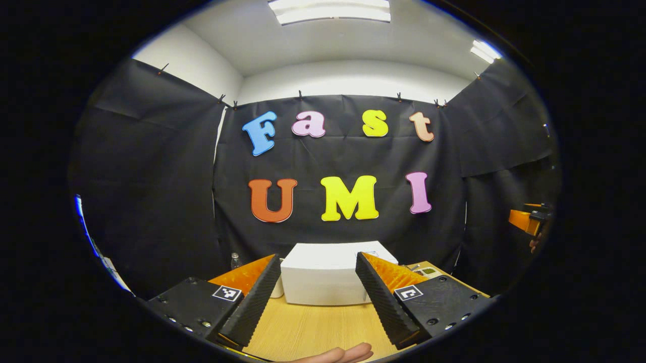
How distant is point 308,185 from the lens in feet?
2.926

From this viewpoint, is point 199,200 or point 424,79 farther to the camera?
point 424,79

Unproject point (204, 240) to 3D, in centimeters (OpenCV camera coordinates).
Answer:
(-67.4, 37.2, 70.6)

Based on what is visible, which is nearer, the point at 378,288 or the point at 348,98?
the point at 378,288

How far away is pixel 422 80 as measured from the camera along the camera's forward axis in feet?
3.229

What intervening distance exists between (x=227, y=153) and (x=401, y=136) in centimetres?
113.1

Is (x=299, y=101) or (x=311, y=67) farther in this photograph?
(x=311, y=67)

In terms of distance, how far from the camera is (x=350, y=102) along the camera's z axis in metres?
0.973

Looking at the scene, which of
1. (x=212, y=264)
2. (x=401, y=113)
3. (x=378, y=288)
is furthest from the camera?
(x=401, y=113)

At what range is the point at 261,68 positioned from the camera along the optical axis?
138.0 centimetres

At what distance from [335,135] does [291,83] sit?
98.6cm

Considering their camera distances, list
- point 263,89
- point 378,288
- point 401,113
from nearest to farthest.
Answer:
point 378,288 → point 401,113 → point 263,89

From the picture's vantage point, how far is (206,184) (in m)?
0.785

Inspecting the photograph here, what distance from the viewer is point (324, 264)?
444 millimetres

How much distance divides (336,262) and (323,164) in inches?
24.28

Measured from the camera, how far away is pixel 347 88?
3.663 ft

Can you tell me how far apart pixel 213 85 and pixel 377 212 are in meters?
1.871

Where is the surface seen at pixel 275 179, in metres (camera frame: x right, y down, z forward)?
(-0.256, -0.027, 0.895)

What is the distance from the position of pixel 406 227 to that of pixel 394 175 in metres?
0.352

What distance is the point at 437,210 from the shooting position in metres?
0.796

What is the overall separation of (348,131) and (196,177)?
0.969 metres

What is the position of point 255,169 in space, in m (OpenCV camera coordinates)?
(-0.387, -0.096, 0.903)

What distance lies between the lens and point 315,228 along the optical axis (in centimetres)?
84.3
